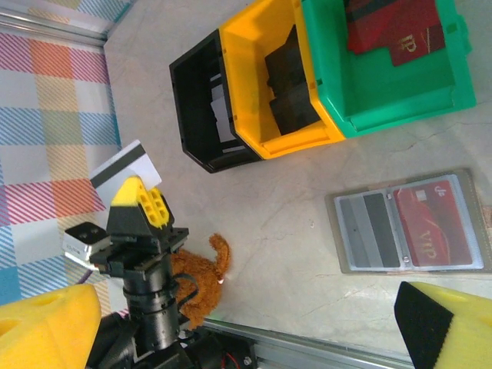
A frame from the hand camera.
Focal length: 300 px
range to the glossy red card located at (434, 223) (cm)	30.9
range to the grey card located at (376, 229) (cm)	34.9
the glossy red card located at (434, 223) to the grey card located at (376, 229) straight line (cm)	6.0
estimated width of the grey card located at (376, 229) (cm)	5.9
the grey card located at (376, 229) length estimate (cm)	8.9
